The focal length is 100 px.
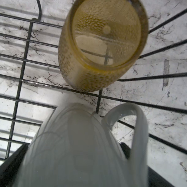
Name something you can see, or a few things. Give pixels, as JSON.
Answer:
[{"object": "amber glass tumbler", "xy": [102, 48]}]

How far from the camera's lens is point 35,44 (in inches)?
5.80

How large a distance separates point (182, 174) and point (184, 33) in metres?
0.21

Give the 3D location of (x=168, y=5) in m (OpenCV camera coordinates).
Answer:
(0.117, -0.133, 0.191)

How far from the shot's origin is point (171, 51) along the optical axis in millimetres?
193

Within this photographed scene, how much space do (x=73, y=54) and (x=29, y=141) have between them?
0.497 feet

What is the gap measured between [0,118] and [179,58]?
0.29 metres

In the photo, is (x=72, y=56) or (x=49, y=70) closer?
(x=72, y=56)

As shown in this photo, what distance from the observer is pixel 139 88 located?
7.22 inches

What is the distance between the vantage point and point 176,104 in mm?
196

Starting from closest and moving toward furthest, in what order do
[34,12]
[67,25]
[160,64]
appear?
[67,25]
[34,12]
[160,64]

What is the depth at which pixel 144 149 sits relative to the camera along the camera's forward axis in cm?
8.6

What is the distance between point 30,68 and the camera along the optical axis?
0.15 m

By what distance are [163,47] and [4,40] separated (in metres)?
0.25

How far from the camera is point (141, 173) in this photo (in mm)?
73

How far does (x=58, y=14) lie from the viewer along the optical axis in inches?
6.06

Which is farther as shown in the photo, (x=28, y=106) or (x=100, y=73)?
(x=28, y=106)

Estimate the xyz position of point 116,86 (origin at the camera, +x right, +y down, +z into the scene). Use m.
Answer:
(0.033, -0.011, 0.175)
